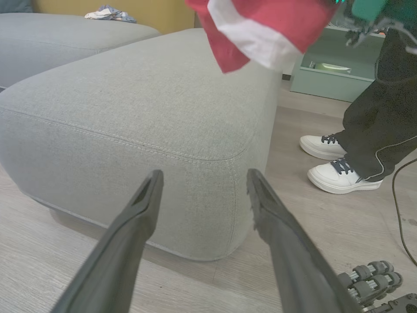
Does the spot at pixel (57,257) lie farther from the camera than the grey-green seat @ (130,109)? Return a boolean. True
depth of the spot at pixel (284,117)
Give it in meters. 1.170
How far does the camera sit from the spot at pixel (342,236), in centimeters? 61.1
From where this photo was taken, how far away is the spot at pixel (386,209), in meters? 0.700
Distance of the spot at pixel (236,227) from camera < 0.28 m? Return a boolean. False
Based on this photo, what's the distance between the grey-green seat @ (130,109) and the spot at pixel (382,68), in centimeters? 63.9
